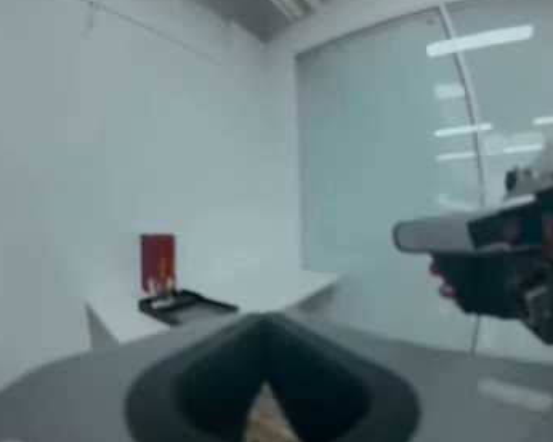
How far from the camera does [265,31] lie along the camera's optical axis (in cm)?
179.2

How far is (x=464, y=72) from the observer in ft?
3.288

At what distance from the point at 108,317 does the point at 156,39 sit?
1.361m

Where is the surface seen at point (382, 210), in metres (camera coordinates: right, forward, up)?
(0.603, 1.328, 0.052)

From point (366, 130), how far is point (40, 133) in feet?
5.361

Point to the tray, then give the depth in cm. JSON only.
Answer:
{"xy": [188, 305], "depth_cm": 85.3}

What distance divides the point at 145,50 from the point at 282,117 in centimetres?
103.4

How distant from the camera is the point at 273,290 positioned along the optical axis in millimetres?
1117

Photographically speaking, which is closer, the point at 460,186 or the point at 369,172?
the point at 460,186

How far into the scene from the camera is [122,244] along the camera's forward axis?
962mm

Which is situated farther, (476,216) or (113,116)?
(113,116)

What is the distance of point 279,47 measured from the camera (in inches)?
67.08

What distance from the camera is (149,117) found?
3.395 ft

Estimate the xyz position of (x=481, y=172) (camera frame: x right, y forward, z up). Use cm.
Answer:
(104.9, 102.0, 22.1)

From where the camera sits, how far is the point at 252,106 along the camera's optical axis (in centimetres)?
164.8

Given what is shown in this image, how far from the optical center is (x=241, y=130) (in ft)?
5.115

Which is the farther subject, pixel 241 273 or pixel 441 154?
pixel 241 273

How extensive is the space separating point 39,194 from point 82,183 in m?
0.179
